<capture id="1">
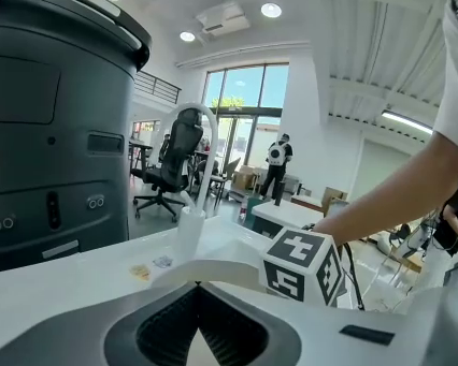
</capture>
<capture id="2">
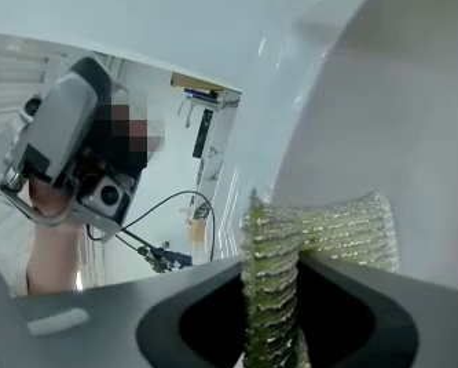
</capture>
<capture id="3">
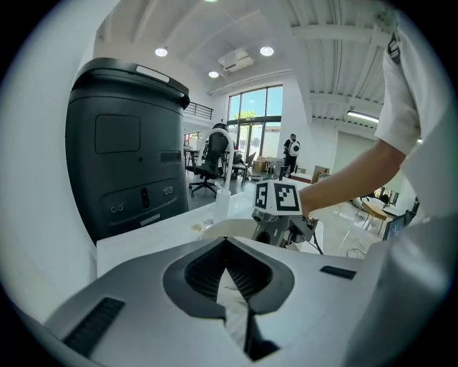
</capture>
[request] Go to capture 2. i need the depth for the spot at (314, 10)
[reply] 0.5 ft
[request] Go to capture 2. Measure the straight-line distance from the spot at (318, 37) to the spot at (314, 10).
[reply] 0.1 ft
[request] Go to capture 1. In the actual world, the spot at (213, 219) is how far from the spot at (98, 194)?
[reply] 1.2 ft
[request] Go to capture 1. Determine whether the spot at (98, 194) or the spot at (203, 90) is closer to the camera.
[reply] The spot at (98, 194)
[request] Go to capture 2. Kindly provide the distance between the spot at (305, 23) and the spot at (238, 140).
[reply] 0.6 ft
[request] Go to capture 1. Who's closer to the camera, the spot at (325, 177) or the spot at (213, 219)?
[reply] The spot at (213, 219)
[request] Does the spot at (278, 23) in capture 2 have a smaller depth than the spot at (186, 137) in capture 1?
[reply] Yes
